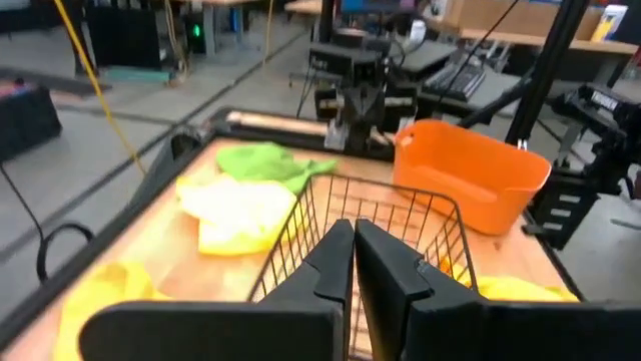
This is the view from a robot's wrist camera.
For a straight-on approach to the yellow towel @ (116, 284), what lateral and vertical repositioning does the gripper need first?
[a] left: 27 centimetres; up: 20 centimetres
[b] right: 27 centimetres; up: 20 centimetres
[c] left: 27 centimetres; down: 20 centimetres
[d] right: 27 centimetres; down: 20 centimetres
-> c
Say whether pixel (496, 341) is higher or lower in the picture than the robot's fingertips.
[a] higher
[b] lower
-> b
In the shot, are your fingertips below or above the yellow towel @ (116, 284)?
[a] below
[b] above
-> b
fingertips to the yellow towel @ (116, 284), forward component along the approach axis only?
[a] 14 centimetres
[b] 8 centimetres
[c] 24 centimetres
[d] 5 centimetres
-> c
